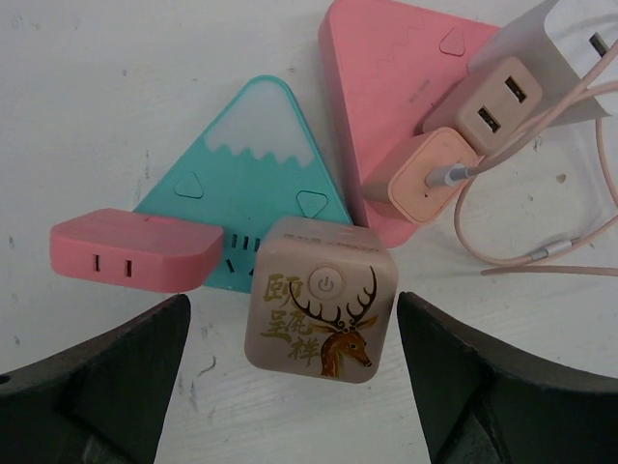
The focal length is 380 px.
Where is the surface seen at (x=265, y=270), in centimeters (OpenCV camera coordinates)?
(-1.9, 1.3, 14.3)

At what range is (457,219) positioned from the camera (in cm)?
21.4

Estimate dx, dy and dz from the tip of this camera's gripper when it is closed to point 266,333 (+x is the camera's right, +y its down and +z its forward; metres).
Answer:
(-0.011, 0.014, 0.000)

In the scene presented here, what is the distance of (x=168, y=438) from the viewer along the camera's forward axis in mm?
235

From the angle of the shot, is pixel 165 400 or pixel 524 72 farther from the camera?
pixel 524 72

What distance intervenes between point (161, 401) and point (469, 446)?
8.9 centimetres

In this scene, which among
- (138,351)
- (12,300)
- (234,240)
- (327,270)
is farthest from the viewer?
(12,300)

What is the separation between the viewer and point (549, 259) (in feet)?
0.778

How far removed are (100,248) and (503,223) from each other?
224 millimetres

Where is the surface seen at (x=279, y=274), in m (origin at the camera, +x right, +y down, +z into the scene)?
(-0.014, 0.015, 0.143)

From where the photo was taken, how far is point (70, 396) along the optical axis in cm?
7.2

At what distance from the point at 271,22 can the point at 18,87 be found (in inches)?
6.47

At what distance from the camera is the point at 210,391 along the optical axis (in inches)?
9.26

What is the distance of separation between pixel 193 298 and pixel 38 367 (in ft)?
0.510

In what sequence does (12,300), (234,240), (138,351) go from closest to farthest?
(138,351)
(234,240)
(12,300)

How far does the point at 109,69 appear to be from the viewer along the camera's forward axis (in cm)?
23.5

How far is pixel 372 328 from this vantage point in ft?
0.482

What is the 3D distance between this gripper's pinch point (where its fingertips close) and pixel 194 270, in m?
0.043

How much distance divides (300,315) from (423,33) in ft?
0.514

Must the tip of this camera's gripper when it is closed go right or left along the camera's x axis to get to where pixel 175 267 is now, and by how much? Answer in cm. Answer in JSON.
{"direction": "left", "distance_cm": 4.7}

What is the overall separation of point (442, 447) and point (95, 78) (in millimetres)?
269

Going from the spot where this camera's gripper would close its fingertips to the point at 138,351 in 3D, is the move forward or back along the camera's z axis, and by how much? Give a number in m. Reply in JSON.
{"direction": "back", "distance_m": 0.047}

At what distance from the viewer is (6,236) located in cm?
23.4

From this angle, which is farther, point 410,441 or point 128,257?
point 410,441

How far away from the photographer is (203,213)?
19.7 centimetres

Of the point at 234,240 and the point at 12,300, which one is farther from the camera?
the point at 12,300

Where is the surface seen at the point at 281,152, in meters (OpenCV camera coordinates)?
(-0.017, -0.042, 0.192)
